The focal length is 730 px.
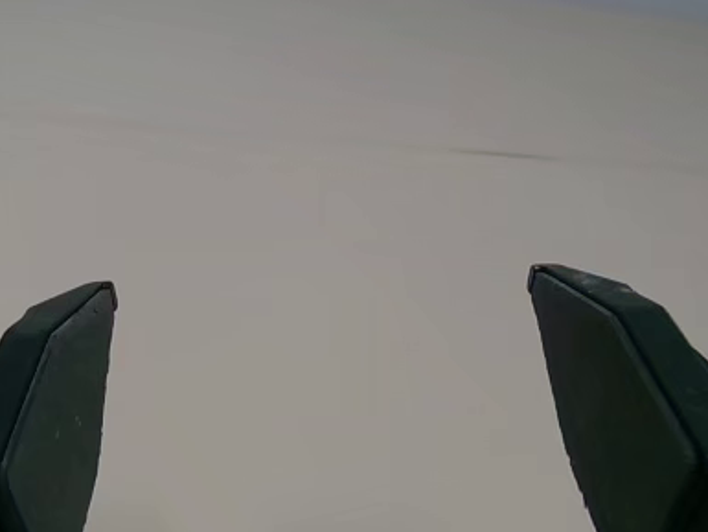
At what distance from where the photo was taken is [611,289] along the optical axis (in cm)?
10.9

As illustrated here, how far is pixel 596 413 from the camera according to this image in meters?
0.104

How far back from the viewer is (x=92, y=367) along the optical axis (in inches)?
4.33

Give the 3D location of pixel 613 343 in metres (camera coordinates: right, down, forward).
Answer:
(0.034, 0.010, 0.101)

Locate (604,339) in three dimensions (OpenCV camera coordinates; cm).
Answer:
(3.4, 1.0, 10.3)

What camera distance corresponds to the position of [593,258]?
401 millimetres

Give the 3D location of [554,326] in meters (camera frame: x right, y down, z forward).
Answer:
(0.031, 0.010, 0.118)

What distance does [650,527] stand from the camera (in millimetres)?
88

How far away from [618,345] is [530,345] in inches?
8.71

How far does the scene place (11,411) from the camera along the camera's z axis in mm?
82

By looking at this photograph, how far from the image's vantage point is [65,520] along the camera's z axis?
9.0 centimetres

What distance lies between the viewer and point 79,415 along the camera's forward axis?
102 mm

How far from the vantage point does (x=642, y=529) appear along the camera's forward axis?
89mm
